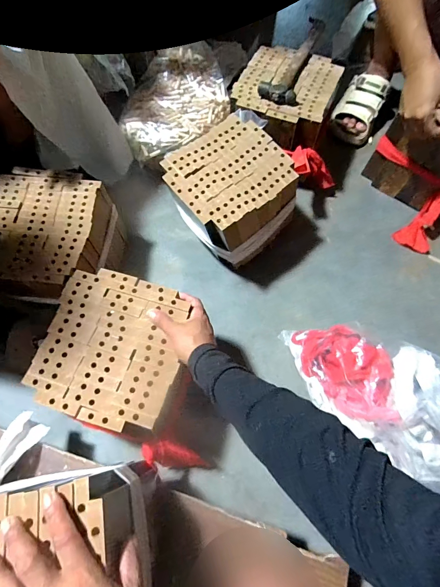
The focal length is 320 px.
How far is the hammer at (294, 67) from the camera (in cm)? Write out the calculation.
Edges: (310, 17), (278, 105)
True size parallel to the image plane ≈ 19.9 cm
Size in pixels = sqrt((310 - 278)^2 + (105 - 17)^2) = 94 px
Distance from the camera = focal length * true size / size in pixels = 320 * 19.9 / 94 = 67.7 cm
